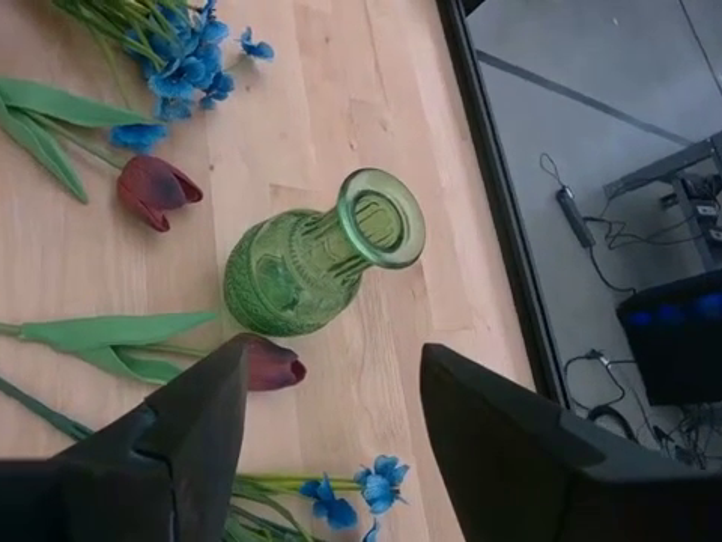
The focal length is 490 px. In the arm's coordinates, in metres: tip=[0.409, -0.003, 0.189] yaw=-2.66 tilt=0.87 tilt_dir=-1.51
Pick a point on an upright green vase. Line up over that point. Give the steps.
Upright green vase: at (318, 264)
Where the gripper would land: (153, 432)
Error right in the image: about 0.057 m
Error up in the image: about 0.079 m
Image right, in the arm's axes = (cos(yaw), sin(yaw)) = (cos(-2.66), sin(-2.66)) = (-0.886, -0.463)
Image up, in the arm's axes = (-sin(yaw), cos(yaw)) = (0.463, -0.886)
Move = error right * image right + error up * image up = 0.057 * (-0.886, -0.463) + 0.079 * (0.463, -0.886) = (-0.014, -0.096) m
Target = tip + move = (0.409, -0.003) + (-0.014, -0.096) = (0.395, -0.099) m
Distance to move = sqrt((-0.014)^2 + (-0.096)^2) = 0.097 m
Lined up to begin with (within 0.02 m)? 0.097 >= 0.02, so no
